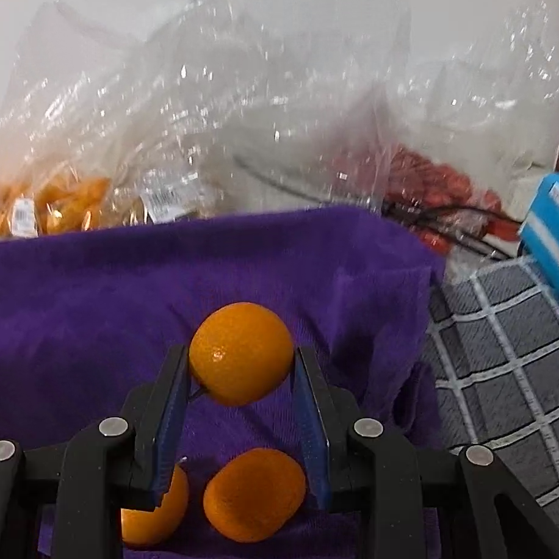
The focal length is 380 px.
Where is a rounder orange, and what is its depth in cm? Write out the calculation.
Pixel: (241, 353)
Endpoints: (202, 385), (281, 320)
Size in pixels = sqrt((281 - 202)**2 + (385 - 320)**2) = 102 px
True size ~ 3.1 cm
Distance = focal length * true size / size in pixels = 380 * 3.1 / 102 = 11.5 cm
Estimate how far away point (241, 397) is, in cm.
10.6
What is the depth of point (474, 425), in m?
0.145
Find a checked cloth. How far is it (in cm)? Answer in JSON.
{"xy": [533, 383], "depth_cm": 14.5}
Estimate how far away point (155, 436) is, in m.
0.073
